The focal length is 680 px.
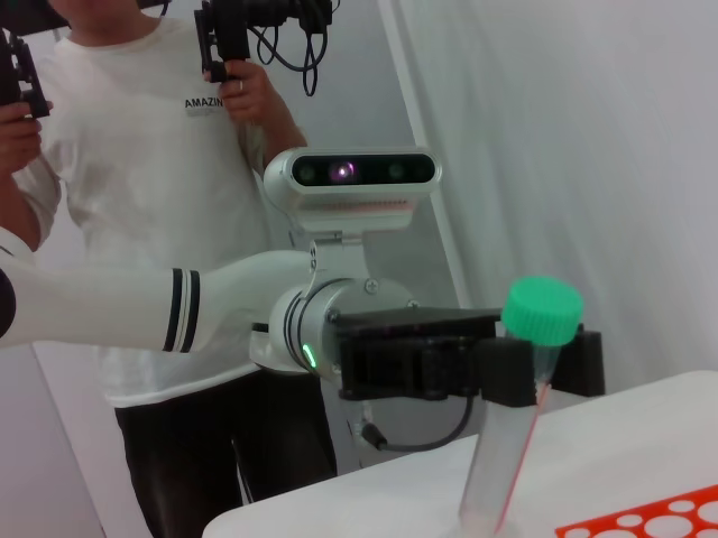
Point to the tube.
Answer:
(511, 438)

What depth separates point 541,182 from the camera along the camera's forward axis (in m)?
1.100

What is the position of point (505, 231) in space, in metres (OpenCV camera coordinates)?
(0.268, -0.076, 1.313)

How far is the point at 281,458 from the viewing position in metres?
1.040

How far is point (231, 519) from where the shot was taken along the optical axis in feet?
2.091

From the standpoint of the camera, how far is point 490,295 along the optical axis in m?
1.504

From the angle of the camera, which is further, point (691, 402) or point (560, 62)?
point (560, 62)

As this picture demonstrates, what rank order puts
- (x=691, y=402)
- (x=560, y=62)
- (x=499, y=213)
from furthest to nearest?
(x=499, y=213), (x=560, y=62), (x=691, y=402)

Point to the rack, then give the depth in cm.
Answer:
(651, 521), 46.1 cm

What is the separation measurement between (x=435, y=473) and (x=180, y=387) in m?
0.493

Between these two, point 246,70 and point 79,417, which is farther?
point 79,417

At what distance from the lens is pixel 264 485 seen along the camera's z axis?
42.01 inches

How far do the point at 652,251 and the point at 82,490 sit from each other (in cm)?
132.4

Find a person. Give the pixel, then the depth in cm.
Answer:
(169,124), 96.7 cm

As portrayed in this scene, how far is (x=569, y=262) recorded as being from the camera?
107.3 cm

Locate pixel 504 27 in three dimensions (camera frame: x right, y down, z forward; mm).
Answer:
(219, -388, 1090)

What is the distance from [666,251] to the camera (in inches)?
31.64

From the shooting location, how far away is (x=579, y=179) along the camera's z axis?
3.189ft

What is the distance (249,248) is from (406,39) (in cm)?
85.6

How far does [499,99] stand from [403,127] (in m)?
0.642
